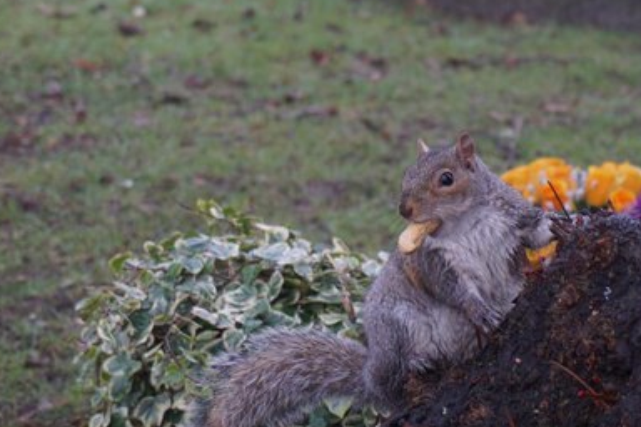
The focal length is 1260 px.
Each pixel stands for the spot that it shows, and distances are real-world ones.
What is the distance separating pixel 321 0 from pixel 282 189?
3.34 m

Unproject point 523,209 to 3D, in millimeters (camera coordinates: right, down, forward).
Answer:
(351, -7, 2169)

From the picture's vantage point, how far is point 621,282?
1741 millimetres

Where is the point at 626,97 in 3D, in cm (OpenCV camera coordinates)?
(166, -63, 679)

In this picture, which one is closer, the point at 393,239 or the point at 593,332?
the point at 593,332

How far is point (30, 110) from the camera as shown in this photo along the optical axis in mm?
6518

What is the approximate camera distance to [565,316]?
5.77 feet

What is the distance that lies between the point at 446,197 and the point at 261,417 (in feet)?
1.86

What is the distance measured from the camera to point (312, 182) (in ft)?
18.3

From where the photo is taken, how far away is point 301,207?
528 cm

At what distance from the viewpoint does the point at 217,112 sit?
21.4 ft

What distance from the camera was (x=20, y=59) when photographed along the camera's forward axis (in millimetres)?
7226

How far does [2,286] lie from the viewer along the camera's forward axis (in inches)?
181

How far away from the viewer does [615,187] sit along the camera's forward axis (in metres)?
3.61

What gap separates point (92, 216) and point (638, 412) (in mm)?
3839

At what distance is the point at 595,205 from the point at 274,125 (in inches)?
117

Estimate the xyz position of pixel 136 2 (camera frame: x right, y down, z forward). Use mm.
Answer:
(-1209, -1385, 8375)

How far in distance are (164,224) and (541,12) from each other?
394 centimetres

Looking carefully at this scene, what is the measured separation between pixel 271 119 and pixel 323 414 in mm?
3941

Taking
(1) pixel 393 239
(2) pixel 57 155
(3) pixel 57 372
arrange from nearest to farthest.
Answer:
1. (3) pixel 57 372
2. (1) pixel 393 239
3. (2) pixel 57 155

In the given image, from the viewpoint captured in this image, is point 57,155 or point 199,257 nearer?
point 199,257

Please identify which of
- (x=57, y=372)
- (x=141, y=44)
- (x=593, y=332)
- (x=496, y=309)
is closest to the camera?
(x=593, y=332)
